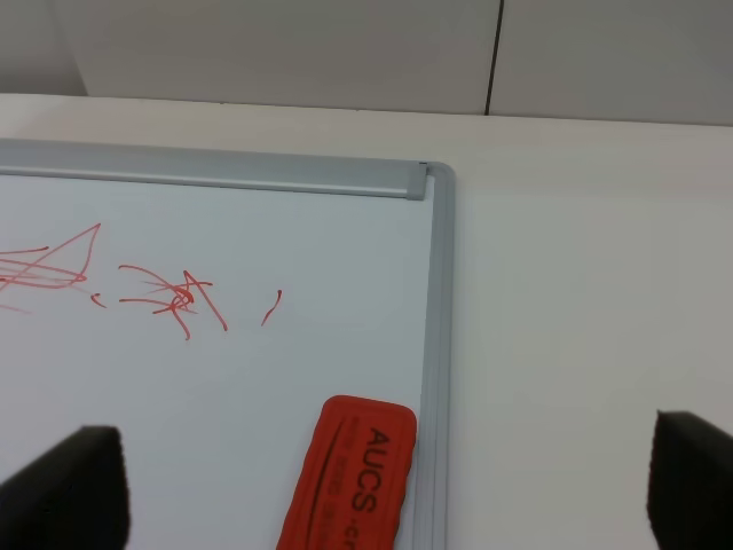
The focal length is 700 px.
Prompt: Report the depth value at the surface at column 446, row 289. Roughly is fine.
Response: Looks like 51 cm.

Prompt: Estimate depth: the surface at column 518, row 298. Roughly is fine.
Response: I'd say 50 cm.

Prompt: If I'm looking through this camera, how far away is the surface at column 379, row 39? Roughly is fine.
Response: Estimated at 65 cm.

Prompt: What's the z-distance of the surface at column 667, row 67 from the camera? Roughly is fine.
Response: About 63 cm.

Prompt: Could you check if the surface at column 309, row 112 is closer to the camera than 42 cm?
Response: No

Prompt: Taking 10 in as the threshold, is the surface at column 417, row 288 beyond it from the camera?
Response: Yes

